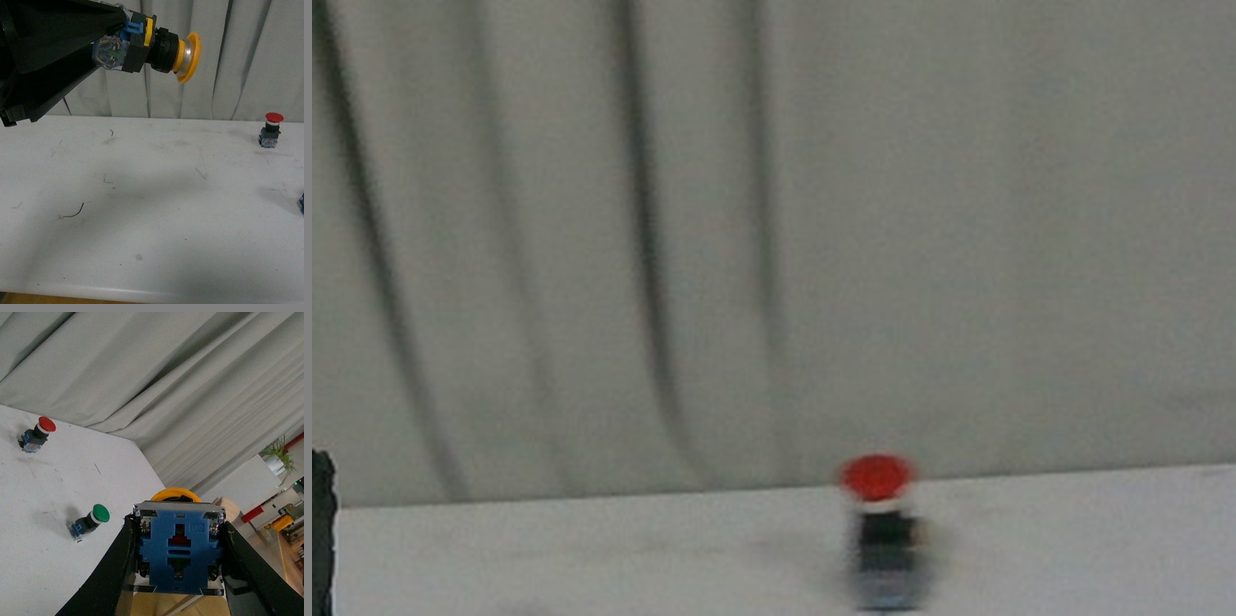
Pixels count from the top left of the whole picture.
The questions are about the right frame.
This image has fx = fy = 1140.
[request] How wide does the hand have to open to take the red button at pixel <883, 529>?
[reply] About 3.7 cm.
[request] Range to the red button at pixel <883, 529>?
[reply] The camera is 58.0 cm from the red button at pixel <883, 529>.
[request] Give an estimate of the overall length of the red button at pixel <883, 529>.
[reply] Around 8.3 cm, longest side.
